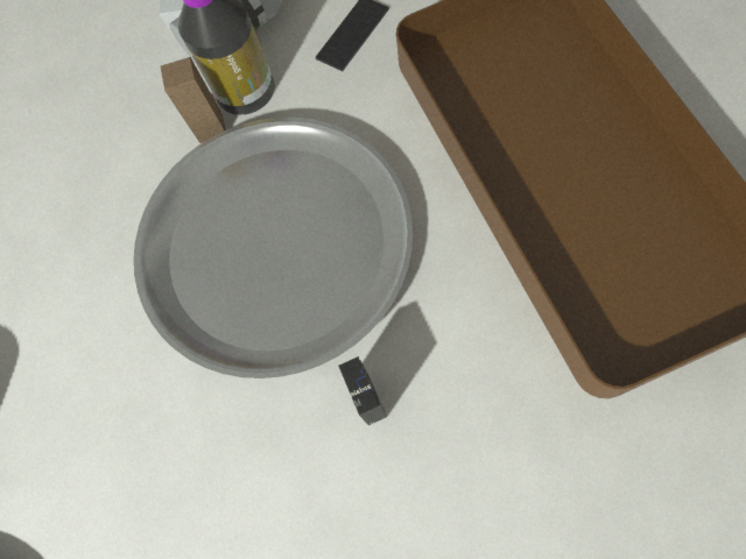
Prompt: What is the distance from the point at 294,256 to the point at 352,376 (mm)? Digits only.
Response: 148

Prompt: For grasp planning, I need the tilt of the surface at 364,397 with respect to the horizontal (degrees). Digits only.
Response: 0

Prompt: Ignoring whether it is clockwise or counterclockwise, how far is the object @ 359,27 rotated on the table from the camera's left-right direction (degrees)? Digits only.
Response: 58

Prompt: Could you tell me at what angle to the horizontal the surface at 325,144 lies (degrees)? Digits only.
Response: 27

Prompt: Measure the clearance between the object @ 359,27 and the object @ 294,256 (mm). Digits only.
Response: 75

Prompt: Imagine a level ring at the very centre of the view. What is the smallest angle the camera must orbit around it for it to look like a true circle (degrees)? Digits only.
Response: 21

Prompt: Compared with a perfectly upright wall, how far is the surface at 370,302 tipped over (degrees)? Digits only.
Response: 66

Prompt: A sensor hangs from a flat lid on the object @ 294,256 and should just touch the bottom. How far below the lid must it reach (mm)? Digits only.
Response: 15

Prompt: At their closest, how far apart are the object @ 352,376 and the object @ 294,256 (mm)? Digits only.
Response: 18

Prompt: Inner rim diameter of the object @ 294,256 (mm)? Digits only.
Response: 241

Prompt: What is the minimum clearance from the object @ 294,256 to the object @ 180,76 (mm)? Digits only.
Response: 9

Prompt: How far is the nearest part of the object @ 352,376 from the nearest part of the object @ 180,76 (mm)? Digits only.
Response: 277

